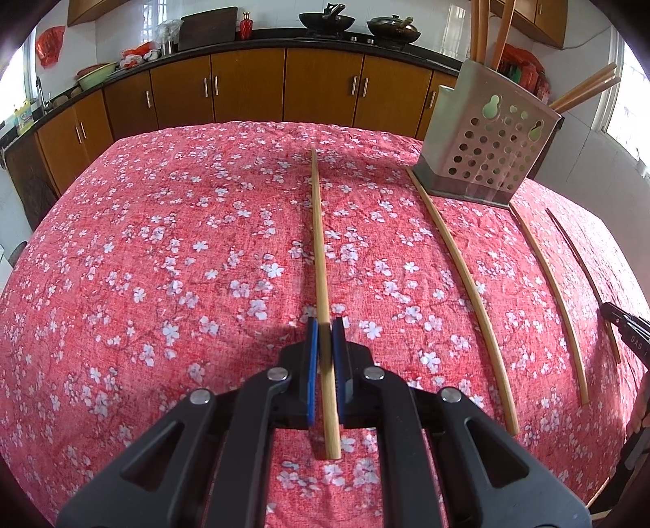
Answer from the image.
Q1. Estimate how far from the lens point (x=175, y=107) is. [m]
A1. 0.991 meters.

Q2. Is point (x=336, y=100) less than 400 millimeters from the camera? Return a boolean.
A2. False

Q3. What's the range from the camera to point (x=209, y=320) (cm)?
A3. 12.7 centimeters.

